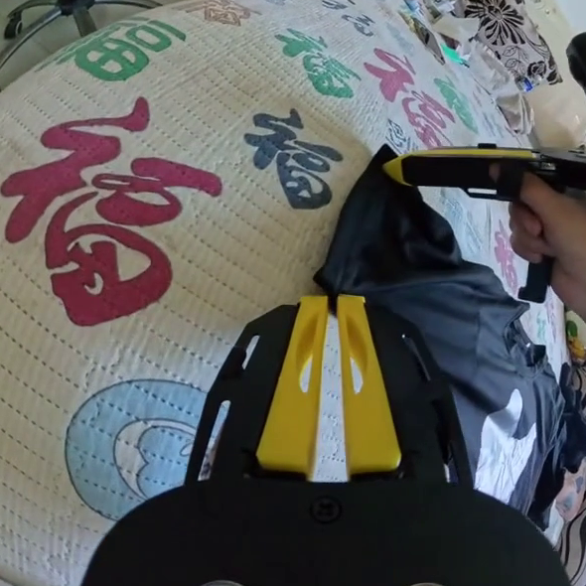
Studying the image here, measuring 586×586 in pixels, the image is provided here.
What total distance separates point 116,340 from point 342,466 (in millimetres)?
175

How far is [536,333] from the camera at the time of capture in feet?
1.59

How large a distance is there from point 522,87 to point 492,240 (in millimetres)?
1372

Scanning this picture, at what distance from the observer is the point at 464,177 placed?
18.5 centimetres

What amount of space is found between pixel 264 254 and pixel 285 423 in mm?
129

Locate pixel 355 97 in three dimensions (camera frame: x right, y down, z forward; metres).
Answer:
(0.065, -0.228, 0.275)

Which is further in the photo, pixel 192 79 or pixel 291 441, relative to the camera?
pixel 192 79

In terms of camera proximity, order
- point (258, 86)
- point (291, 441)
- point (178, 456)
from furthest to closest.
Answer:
point (258, 86) > point (178, 456) > point (291, 441)

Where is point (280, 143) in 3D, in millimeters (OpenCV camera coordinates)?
(-13, -120, 208)

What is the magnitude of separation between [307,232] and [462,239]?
24.3 cm

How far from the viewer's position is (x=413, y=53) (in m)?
0.43

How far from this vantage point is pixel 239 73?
0.20 metres

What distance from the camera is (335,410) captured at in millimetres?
188

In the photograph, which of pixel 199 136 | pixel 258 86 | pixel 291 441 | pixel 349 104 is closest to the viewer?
pixel 291 441

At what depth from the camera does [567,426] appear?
593 mm

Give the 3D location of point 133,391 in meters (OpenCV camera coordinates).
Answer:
(-0.084, 0.051, 0.130)

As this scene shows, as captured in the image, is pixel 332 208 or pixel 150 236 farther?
pixel 332 208

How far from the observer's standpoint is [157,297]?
0.480 ft

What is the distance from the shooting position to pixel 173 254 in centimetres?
15.5

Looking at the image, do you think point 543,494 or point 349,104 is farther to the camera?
point 543,494

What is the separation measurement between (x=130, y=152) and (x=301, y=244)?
0.13m

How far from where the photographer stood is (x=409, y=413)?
6.8cm

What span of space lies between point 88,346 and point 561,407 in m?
0.90
